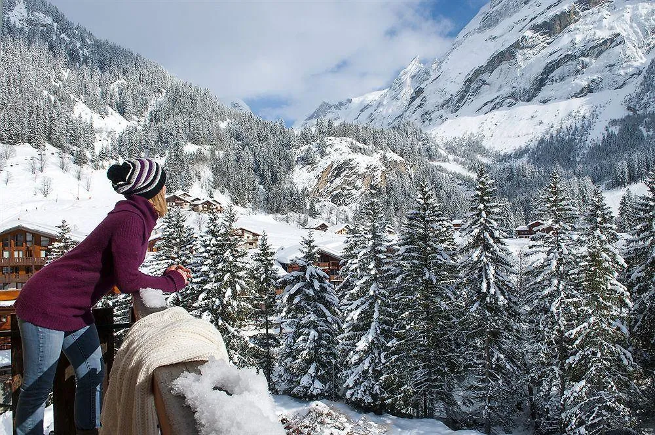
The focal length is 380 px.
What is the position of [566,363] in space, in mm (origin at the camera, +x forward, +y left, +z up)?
(16453, -10413, -6367)

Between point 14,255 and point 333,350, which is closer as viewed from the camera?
point 333,350

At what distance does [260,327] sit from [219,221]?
8.43 metres

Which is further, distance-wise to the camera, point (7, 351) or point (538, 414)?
point (538, 414)

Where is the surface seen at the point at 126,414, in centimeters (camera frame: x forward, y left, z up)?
(114, 61, -59)

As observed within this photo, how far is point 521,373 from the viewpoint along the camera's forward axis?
1780 centimetres

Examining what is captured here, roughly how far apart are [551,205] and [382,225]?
26.1ft

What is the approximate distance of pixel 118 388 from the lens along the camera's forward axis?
124cm

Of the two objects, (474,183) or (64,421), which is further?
(474,183)

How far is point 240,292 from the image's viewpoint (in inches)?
801

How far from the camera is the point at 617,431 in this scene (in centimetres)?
1806

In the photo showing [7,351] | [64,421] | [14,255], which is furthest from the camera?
[14,255]

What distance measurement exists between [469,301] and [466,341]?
1.89 m

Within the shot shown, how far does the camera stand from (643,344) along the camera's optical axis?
19859 mm

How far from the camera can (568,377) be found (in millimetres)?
16734

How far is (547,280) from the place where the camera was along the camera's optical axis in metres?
17.1

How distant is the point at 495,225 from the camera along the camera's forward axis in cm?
1775

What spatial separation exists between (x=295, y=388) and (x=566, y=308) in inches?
518

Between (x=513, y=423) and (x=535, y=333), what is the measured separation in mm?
4577

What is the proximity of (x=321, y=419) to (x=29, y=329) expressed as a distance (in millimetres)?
11361

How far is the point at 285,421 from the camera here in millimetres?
10250

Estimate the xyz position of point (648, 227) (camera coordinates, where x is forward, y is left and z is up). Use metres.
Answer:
(18.94, -16.05, -0.51)

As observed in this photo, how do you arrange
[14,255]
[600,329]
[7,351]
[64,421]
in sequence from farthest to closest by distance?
[14,255], [600,329], [7,351], [64,421]
